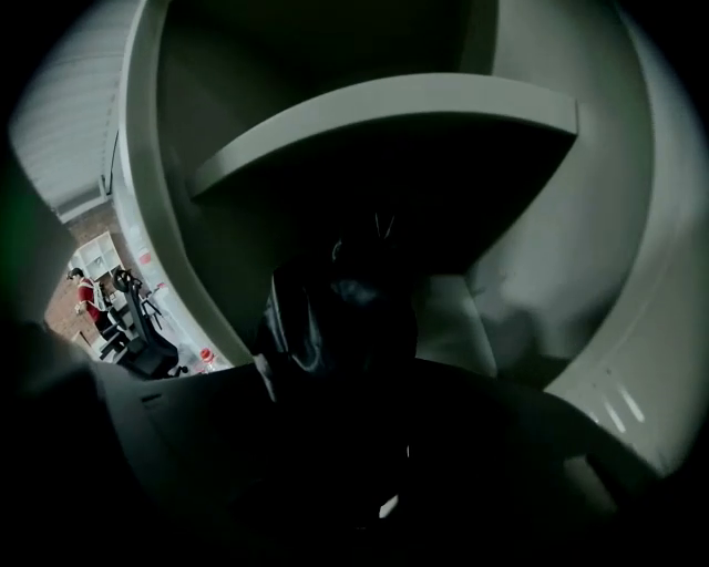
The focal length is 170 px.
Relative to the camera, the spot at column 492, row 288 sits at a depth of 0.150 meters.
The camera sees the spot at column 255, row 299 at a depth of 0.176 meters.
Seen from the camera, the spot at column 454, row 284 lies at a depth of 0.241 meters.
